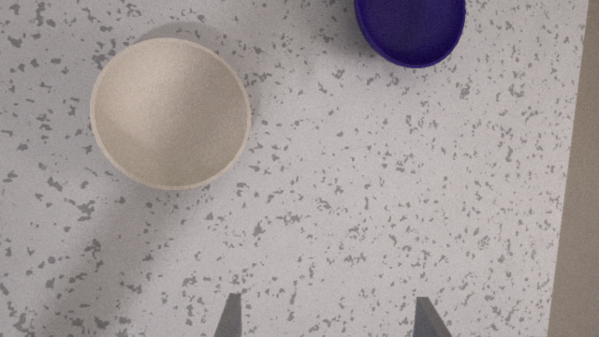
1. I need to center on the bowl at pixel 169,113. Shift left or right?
Left.
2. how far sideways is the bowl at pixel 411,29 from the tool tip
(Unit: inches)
4.0 in to the right.
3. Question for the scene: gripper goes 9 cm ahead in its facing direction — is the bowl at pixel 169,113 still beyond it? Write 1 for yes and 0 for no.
1
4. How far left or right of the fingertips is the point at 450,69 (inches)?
5.9 in to the right.
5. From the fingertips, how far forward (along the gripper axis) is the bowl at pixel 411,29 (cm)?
25.9 cm.
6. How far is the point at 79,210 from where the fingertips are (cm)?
23.2 cm.
